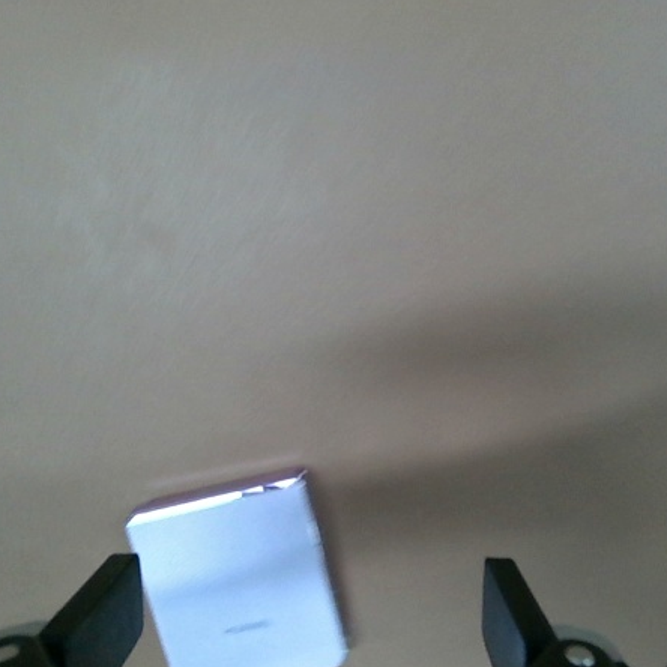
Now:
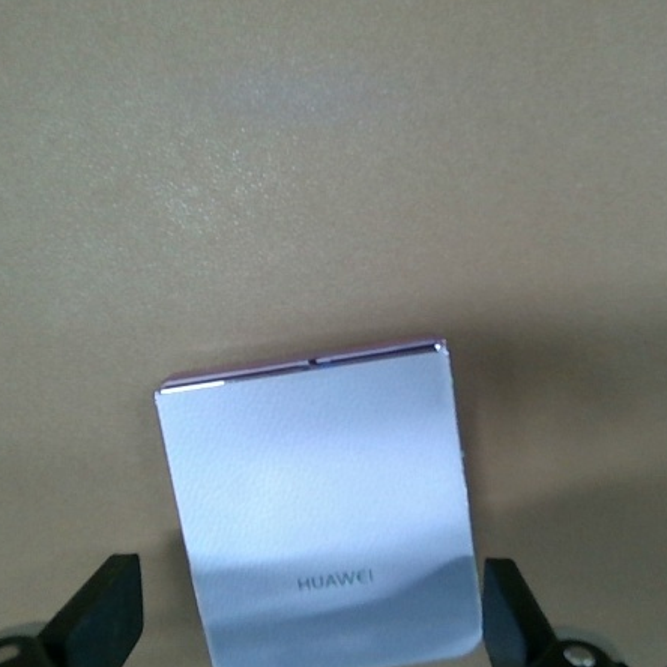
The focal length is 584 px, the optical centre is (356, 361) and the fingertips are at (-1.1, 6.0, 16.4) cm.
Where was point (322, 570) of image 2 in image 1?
[238, 621]
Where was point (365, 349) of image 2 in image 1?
[263, 481]
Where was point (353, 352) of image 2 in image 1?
[256, 485]
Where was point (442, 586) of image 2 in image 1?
[315, 628]
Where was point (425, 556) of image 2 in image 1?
[303, 610]
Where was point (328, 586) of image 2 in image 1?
[243, 631]
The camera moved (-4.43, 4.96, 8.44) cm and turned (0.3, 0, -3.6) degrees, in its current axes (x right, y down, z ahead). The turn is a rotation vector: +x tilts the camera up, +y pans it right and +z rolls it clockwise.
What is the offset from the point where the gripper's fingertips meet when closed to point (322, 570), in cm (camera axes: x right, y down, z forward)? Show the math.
Same point in image 1: (238, 621)
Lens distortion: small
Corrected for the turn = (238, 621) rotated by (-0.3, 0, 3.6) degrees = (222, 617)
Disparity in x = 222 - 322 = -100 px
Pixels from centre = 222 - 356 = -134 px
Depth = (focal length * move right - pixels from centre * move ahead) / disparity = (584 * (-4.43) - (-134) * 8.44) / (-100) = (-2587.12 - (-1130.96)) / (-100) = -1456.16 / (-100) = 14.6 cm
Right of the camera = (x - centre x) * depth / focal length = (322 - 356) * 14.6 / 584 = -0.8 cm
Down from the camera = (y - centre y) * depth / focal length = (570 - 361) * 14.6 / 584 = 5.2 cm
From the fingertips = (right, down, depth) - fingertips = (-0.8, 5.2, 14.6) - (-1.1, 6.0, 16.4) = (0.3, -0.8, -1.8) cm
Would the fingertips close on that exact spot? yes
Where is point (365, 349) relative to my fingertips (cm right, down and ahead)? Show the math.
Same point in image 1: (263, 481)
Lens distortion: small
Corrected for the turn = (263, 481) rotated by (-0.3, 0, 3.6) degrees = (255, 478)
Disparity in y = 478 - 349 = 129 px
Pixels from centre = 478 - 361 = 117 px
Depth = (focal length * move down - pixels from centre * move ahead) / disparity = (584 * 4.96 - 117 * 8.44) / 129 = (2896.64 - 987.48) / 129 = 1909.16 / 129 = 14.8 cm
Right of the camera = (x - centre x) * depth / focal length = (365 - 356) * 14.8 / 584 = 0.2 cm
Down from the camera = (y - centre y) * depth / focal length = (349 - 361) * 14.8 / 584 = -0.3 cm
From the fingertips = (right, down, depth) - fingertips = (0.2, -0.3, 14.8) - (-1.1, 6.0, 16.4) = (1.3, -6.3, -1.6) cm
Would the fingertips close on that exact spot? no
